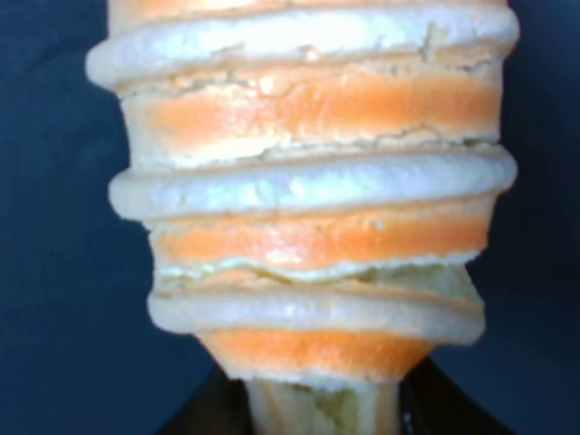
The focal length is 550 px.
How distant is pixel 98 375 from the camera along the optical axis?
0.247 m

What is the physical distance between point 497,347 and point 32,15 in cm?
22.5

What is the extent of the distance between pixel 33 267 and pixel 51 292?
0.013 meters

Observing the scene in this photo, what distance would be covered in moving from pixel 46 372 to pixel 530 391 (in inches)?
8.37

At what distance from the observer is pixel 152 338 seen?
0.242 meters

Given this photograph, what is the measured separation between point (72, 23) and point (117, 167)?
55 millimetres

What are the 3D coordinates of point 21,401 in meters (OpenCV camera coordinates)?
(-0.120, 0.085, 0.250)

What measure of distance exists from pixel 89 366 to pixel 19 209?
0.075 meters

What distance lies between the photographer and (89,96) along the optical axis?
0.215 metres

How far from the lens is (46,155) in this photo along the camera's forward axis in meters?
0.221

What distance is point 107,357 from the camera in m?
0.245

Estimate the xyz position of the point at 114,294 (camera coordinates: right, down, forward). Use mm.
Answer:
(-75, 35, 238)

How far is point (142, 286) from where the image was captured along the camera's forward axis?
0.236 m

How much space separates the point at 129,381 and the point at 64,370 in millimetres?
29

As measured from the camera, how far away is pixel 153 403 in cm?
24.8

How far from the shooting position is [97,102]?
0.216 metres

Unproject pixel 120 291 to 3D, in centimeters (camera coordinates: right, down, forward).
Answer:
(-7.2, 3.4, 23.7)

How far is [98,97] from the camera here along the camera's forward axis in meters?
0.216
